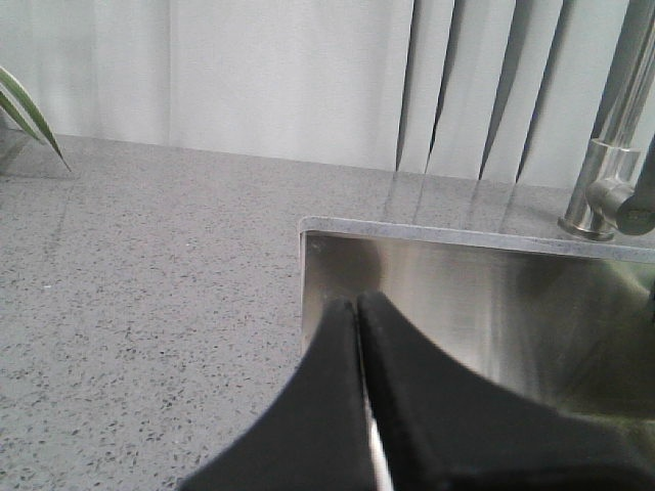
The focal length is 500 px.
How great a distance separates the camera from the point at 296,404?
0.238 ft

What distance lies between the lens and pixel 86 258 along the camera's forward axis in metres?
0.335

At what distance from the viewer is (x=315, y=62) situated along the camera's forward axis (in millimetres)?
572

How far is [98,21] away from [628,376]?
2.264 ft

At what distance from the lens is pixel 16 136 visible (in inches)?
21.15

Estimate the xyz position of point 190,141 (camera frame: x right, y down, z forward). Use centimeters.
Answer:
(-14.5, -9.3, 58.0)

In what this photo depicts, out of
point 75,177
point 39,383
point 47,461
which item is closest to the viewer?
point 47,461

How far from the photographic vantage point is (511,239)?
47.0cm

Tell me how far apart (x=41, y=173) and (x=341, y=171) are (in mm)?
298

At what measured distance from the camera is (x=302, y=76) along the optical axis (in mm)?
576

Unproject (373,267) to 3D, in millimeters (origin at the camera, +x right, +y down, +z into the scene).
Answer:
(52, 42, 468)

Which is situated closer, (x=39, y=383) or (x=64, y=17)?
(x=39, y=383)

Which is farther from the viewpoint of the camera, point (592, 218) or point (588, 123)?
point (588, 123)

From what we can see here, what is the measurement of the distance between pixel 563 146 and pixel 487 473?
0.632m

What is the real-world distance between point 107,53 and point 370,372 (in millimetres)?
557

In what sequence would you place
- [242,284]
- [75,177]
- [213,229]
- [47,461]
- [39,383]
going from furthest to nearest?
[75,177] → [213,229] → [242,284] → [39,383] → [47,461]

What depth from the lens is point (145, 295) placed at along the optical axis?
0.995 ft

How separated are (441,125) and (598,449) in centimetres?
56.8

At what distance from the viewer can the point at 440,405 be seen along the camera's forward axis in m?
0.067

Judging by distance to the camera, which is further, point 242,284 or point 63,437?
point 242,284

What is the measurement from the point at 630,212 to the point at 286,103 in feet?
1.188

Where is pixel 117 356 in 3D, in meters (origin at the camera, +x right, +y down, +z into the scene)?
(-0.099, 0.067, 0.252)

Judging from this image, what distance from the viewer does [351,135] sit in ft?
1.967
